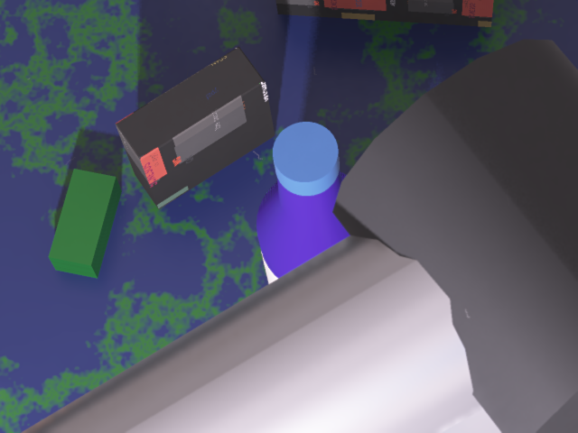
(1) Please give distance of the block near (85, 223) from the spot at (576, 62).
(A) 6.7 inches
(B) 12.1 inches
Solution: (B)
(2) Compared to the spot at (422, 348), how much farther from the lens is the block near (85, 223)?
(A) 18.7 inches
(B) 8.7 inches
Solution: (A)
(3) The box near (198, 127) is less than 26 inches from camera, true?
(A) Yes
(B) No
Solution: (B)
(4) Estimate how far from the lens the spot at (160, 119) is.
(A) 9.2 inches
(B) 83.5 inches
(C) 40.0 inches
(D) 19.1 inches
Solution: (C)
(5) Tell me how far into the scene the spot at (55, 243) sits, measured from the camera.
(A) 41.4 inches
(B) 27.8 inches
Solution: (A)
(6) Range to the spot at (407, 9)?
(A) 167.3 inches
(B) 329.4 inches
(C) 43.2 inches
(D) 85.0 inches
Solution: (C)
(7) How far is the box near (198, 127) to the spot at (55, 243)?
(A) 7.0 inches
(B) 4.4 inches
Solution: (B)
